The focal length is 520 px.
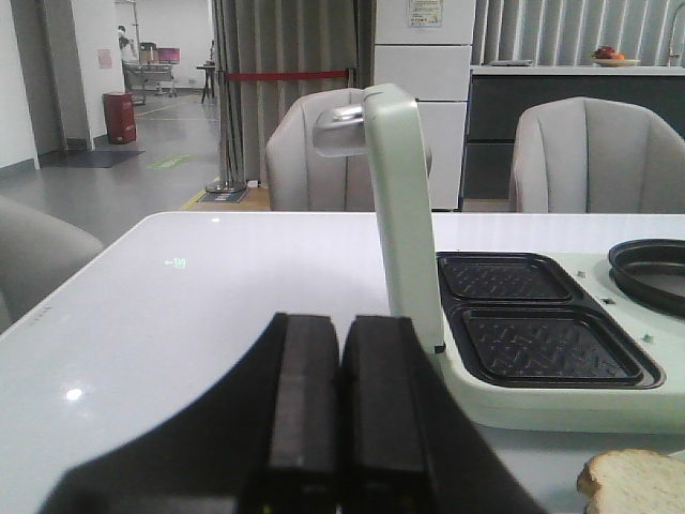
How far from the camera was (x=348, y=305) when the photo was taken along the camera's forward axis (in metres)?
0.60

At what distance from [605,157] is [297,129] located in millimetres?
848

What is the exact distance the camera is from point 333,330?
0.369ft

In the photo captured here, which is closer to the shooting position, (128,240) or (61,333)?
(61,333)

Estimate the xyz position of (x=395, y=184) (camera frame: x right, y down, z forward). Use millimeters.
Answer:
(31, -29, 310)

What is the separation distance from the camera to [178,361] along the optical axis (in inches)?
19.23

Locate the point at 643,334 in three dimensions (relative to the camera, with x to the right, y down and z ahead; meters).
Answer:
(0.239, 0.081, 0.421)

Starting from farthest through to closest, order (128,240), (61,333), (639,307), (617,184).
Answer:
(617,184) > (128,240) > (61,333) > (639,307)

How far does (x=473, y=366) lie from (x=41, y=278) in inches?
23.47

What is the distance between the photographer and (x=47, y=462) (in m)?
0.37

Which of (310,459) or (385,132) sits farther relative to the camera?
(385,132)

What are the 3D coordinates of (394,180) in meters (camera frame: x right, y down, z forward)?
(0.030, -0.031, 0.309)

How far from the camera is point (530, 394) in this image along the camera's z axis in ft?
1.15

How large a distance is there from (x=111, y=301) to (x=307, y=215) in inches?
15.57

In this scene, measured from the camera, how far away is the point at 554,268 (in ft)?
1.81

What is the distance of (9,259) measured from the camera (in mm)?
690

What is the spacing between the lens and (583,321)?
45.2 cm

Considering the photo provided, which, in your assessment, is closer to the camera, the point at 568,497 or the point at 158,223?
the point at 568,497

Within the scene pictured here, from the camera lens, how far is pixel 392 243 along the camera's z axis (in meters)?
0.32

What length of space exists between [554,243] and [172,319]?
55.3 cm

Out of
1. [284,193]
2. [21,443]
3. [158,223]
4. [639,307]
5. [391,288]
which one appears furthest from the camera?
[284,193]

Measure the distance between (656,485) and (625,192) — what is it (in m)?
1.20

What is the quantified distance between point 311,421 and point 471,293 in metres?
0.44
